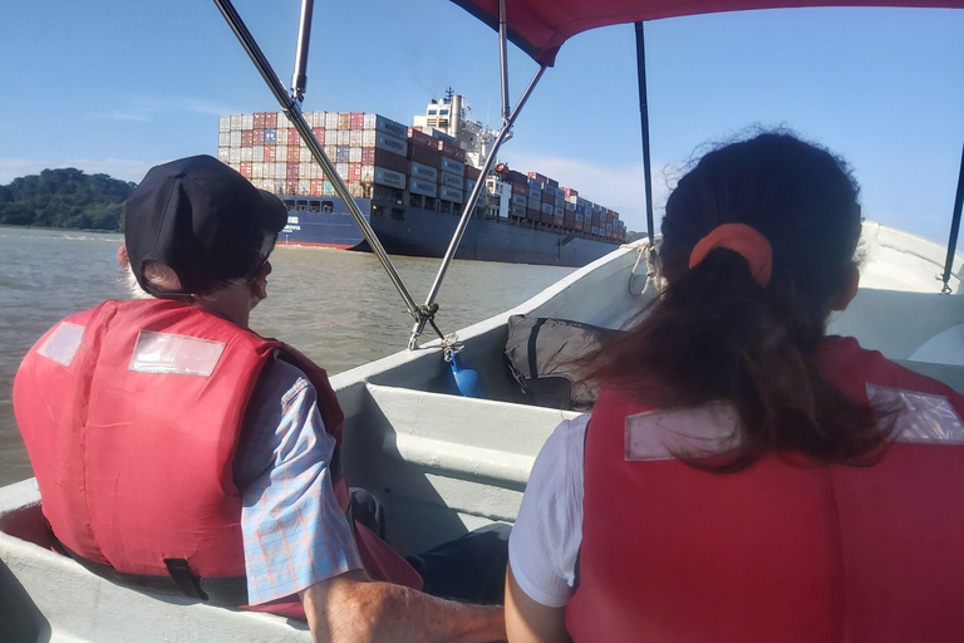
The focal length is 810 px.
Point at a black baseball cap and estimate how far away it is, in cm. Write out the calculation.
Position in the image: (198, 224)
Edge pixels: (124, 232), (286, 212)
Size in pixels = sqrt((286 - 124)^2 + (232 - 212)^2) = 163 px
Actual size ≈ 24.0 cm
Depth = focal length * actual size / size in pixels = 810 * 24.0 / 163 = 119.3 cm
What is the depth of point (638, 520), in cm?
111.3
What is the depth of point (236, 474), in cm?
116.2
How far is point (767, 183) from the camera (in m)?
1.131
